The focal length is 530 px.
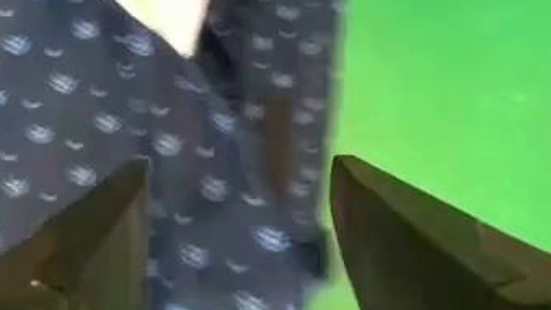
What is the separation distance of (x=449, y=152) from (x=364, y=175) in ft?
0.505

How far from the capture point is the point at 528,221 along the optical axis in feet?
0.815

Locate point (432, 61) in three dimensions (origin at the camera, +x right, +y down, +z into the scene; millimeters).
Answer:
(68, -42, 241)

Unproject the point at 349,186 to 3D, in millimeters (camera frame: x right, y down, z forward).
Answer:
(13, 5, 99)

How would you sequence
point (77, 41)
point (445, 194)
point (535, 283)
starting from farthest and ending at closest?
point (445, 194)
point (77, 41)
point (535, 283)

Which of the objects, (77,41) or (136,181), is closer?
(136,181)

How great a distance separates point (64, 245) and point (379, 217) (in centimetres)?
4.9

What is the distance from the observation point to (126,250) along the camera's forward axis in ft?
0.267

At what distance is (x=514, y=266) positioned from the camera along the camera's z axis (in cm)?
6.9

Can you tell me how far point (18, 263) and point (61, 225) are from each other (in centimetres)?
1.1

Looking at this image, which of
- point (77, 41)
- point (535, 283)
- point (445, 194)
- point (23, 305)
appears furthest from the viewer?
point (445, 194)

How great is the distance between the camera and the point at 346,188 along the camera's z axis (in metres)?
0.100

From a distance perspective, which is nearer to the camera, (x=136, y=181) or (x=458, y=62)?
(x=136, y=181)

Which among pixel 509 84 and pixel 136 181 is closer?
pixel 136 181

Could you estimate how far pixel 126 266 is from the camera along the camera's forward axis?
3.24 inches

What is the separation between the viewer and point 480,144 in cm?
24.5

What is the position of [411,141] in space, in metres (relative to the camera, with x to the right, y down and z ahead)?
(0.056, -0.007, 0.236)

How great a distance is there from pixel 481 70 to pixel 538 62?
29mm

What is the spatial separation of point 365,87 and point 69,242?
7.17 inches

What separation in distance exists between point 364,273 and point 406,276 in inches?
0.57

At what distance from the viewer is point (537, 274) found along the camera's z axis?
0.068m

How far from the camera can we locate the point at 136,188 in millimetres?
87

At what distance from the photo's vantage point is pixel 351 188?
9.9cm
